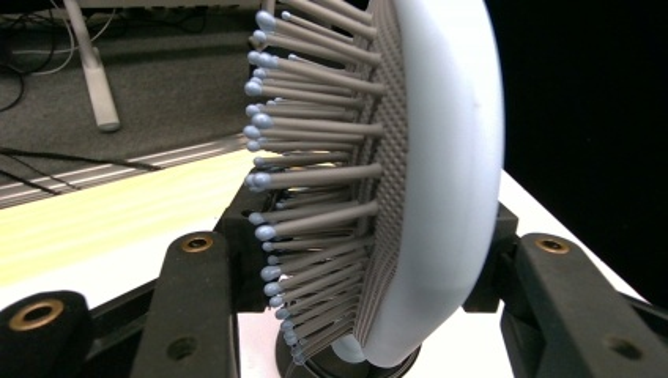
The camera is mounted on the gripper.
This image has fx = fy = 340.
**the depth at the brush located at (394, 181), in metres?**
approx. 0.068 m

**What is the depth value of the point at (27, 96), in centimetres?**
approx. 120.3 cm

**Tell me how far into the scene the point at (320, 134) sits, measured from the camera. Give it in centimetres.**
approx. 7.4 cm

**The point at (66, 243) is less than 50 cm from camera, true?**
yes

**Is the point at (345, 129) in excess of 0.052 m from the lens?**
yes

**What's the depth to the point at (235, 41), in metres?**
approx. 1.702 m

